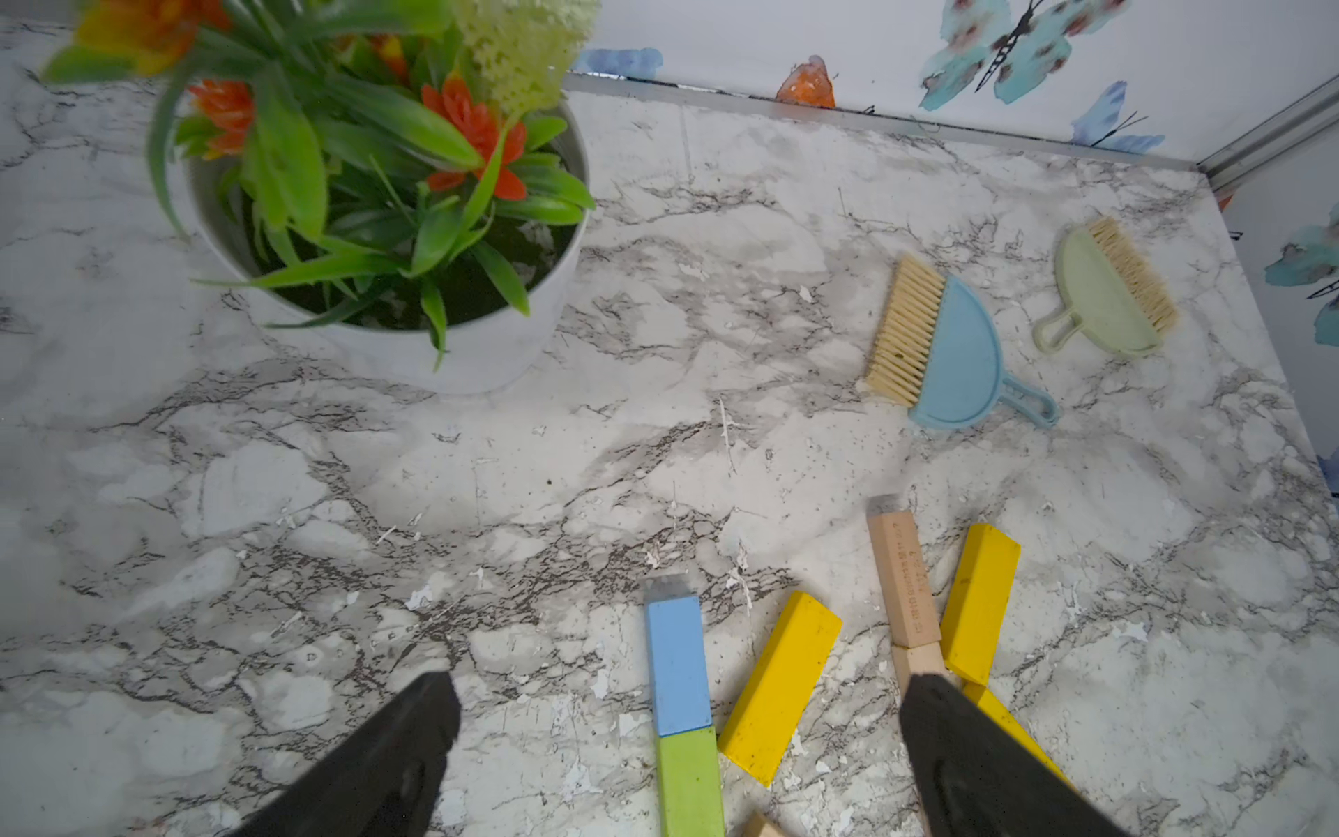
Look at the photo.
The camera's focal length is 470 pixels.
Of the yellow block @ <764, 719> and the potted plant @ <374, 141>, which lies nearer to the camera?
the potted plant
